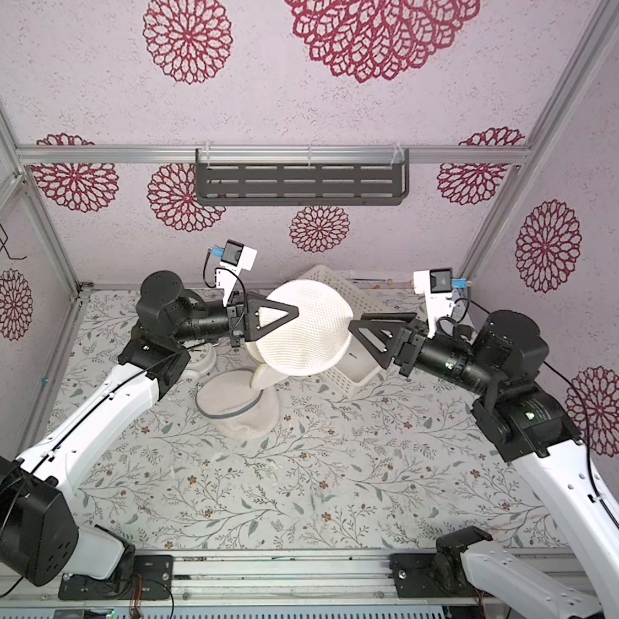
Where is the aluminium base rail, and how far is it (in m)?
(328, 580), 0.764 m
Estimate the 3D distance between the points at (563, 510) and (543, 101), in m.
0.865
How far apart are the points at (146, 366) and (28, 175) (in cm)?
71.0
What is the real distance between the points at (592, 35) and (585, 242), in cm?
38.2
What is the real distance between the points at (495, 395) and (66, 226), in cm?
106.7
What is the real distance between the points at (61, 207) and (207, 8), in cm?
58.9
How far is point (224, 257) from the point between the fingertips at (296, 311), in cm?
13.5
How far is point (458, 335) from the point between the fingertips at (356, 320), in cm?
14.1
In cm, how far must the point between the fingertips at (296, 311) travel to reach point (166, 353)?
20.1
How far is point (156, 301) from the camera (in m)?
0.531
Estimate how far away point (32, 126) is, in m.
0.910
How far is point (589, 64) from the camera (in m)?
0.793
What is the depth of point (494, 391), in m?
0.493
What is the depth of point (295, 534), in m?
0.807
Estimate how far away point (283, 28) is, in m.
0.781
